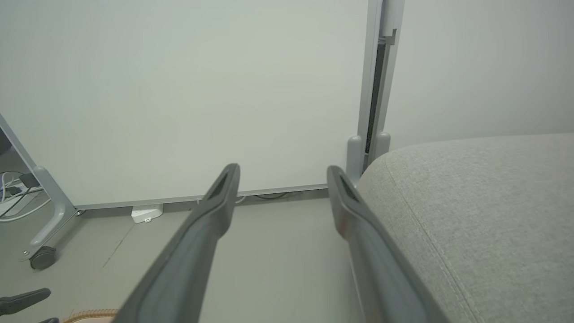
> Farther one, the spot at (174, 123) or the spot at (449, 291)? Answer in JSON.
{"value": "spot at (174, 123)"}
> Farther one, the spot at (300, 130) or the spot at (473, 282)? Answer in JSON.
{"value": "spot at (300, 130)"}
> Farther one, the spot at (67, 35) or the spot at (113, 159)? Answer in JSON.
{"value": "spot at (113, 159)"}
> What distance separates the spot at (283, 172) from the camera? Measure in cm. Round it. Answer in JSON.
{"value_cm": 68}
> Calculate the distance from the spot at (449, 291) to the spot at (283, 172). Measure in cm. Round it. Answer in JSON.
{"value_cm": 53}
